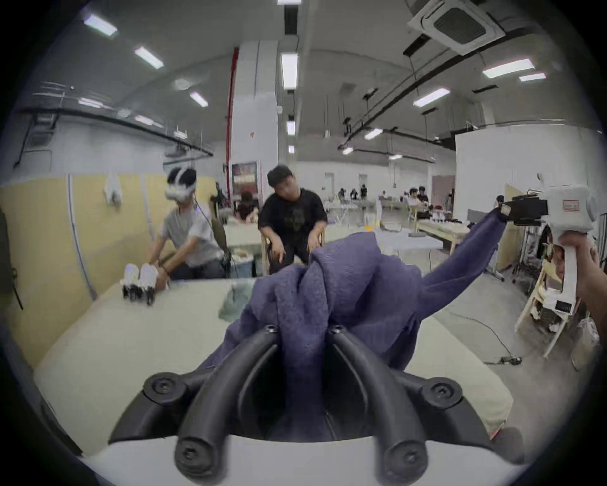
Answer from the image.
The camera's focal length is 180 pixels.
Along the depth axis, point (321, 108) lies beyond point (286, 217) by 5.21 metres.
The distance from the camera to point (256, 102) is 3.26 metres.
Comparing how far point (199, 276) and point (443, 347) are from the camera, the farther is point (199, 276).
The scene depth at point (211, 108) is 5.59 metres.
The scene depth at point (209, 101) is 4.99 metres.
